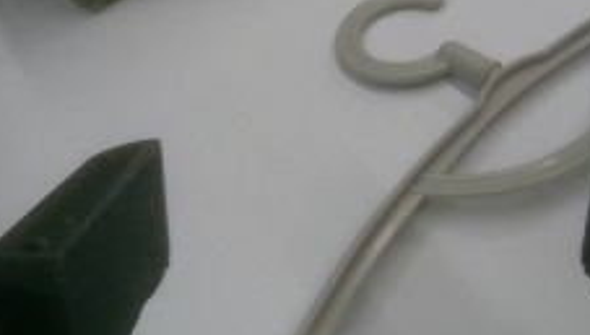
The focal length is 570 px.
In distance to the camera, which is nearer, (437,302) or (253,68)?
(437,302)

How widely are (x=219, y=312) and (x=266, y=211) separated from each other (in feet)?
0.135

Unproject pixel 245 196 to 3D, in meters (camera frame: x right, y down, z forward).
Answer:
(-0.019, 0.011, 0.224)

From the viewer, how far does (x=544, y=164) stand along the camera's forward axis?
18.9 cm

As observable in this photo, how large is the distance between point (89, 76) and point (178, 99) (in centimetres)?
5.6

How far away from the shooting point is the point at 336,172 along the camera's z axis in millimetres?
221

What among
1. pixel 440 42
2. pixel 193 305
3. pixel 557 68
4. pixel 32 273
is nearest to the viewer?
pixel 32 273

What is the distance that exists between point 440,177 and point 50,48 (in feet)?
0.737

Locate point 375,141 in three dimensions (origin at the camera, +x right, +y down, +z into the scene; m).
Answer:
(0.033, -0.011, 0.226)

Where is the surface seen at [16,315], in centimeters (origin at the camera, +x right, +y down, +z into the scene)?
(-3.2, 1.7, 6.7)

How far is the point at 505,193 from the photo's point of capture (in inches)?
7.44

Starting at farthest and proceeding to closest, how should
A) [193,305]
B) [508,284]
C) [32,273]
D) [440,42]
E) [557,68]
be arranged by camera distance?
[440,42] > [557,68] > [193,305] > [508,284] > [32,273]

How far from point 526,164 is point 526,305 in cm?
4.7

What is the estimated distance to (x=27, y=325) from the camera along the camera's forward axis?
0.222 feet

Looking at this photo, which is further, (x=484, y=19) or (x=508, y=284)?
(x=484, y=19)

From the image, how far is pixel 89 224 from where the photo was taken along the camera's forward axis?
7.4cm

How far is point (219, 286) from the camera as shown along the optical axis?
0.204 meters

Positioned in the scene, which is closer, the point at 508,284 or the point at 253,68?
the point at 508,284

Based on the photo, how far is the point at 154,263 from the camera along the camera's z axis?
94mm

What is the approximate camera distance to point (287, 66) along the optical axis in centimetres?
26.2

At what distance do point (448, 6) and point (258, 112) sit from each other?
10.4cm

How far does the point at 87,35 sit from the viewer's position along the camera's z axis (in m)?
0.309

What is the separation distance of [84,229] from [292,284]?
0.133 metres
